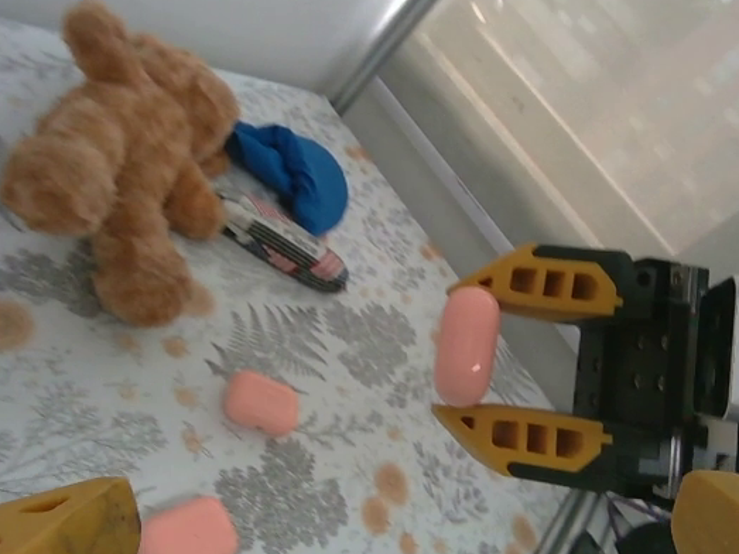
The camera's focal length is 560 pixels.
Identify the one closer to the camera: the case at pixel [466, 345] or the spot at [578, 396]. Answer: the case at pixel [466, 345]
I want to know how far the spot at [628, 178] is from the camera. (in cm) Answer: 81.1 centimeters
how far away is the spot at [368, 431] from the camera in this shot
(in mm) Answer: 512 millimeters
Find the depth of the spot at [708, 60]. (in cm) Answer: 73.6 centimeters
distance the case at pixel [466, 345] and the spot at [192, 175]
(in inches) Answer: 15.4 inches
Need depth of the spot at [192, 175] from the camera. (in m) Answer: 0.512 meters
